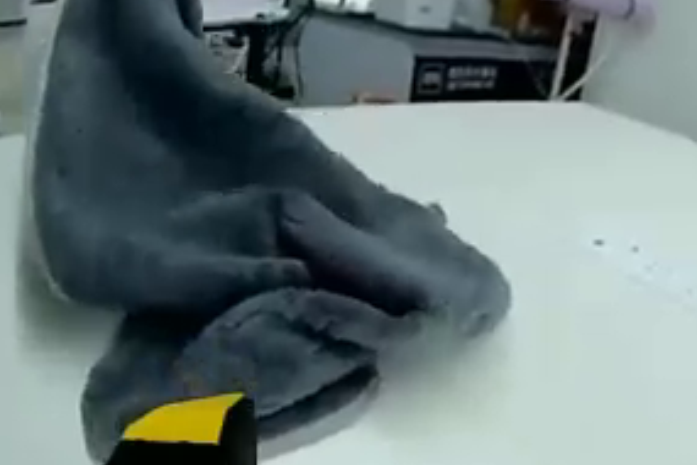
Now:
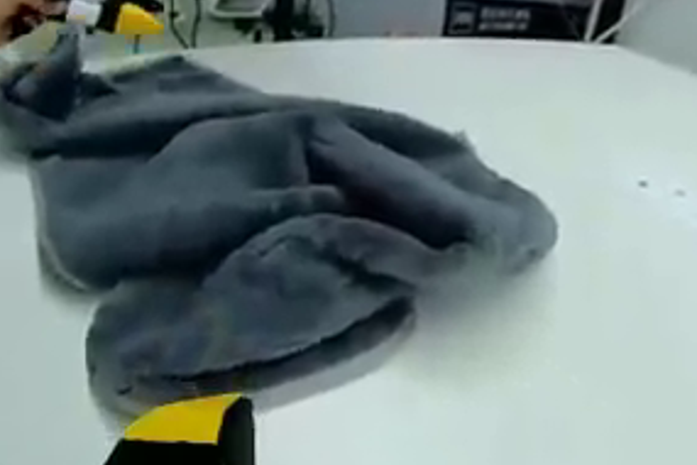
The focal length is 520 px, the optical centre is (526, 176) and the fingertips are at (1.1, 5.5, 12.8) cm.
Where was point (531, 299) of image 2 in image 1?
[490, 362]
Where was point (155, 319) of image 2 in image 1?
[142, 383]
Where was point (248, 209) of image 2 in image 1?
[224, 272]
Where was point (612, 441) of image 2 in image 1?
out of view
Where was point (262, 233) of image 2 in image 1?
[237, 306]
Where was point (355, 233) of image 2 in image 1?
[320, 306]
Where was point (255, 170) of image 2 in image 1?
[229, 241]
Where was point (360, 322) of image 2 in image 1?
[329, 385]
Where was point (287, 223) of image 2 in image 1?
[259, 297]
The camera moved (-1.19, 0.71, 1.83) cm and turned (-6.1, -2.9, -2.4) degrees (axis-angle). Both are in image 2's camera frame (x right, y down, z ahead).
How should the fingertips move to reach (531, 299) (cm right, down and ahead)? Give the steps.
Match in image 1: (490, 362)
Lens distortion: too large to triangulate
Estimated depth ≈ 26.9 cm
Right of the camera = (x − centre x) × depth / focal length = (531 − 526) × 26.9 / 520 = 0.3 cm
Down from the camera = (y − centre y) × depth / focal length = (299 − 176) × 26.9 / 520 = 6.4 cm
From the fingertips = (right, down, depth) − fingertips = (0.3, 6.4, 26.9) − (1.1, 5.5, 12.8) = (-0.8, 0.9, 14.1) cm
Would the fingertips close on that exact spot? no
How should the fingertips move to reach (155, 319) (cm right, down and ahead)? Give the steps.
Match in image 1: (142, 383)
Lens distortion: too large to triangulate
Estimated depth ≈ 16.4 cm
Right of the camera ≈ -14.9 cm
Down from the camera ≈ 5.8 cm
From the fingertips = (right, down, depth) − fingertips = (-14.9, 5.8, 16.4) − (1.1, 5.5, 12.8) = (-16.0, 0.3, 3.6) cm
Would the fingertips close on that exact spot? no
